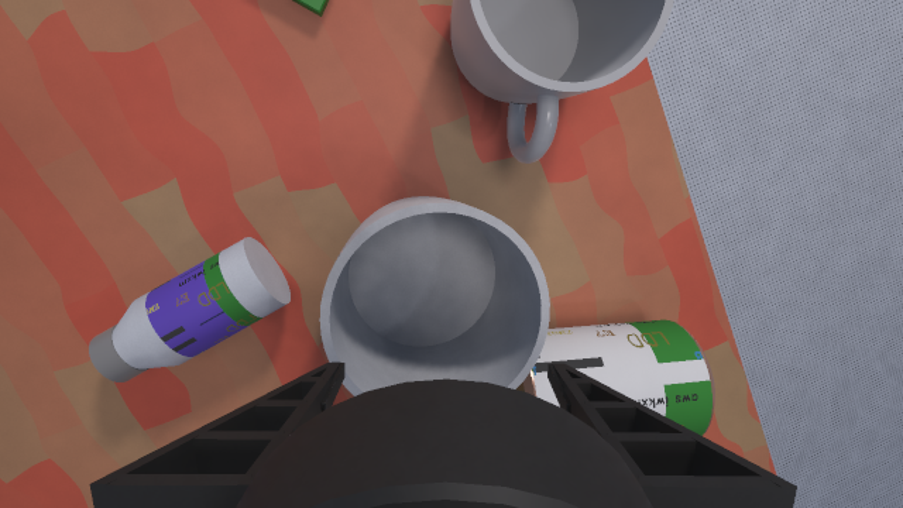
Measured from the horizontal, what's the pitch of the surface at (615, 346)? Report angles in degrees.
Around 63°
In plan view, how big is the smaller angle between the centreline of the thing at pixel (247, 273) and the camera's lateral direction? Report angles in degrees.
Around 29°
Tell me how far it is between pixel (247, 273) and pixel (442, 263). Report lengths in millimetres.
Around 113 millimetres
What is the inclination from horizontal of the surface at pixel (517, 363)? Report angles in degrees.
Around 89°
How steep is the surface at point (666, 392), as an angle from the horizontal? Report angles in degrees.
Around 17°
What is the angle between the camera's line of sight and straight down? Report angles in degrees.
Around 14°
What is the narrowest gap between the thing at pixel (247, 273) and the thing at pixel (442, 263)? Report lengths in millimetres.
Around 27 millimetres
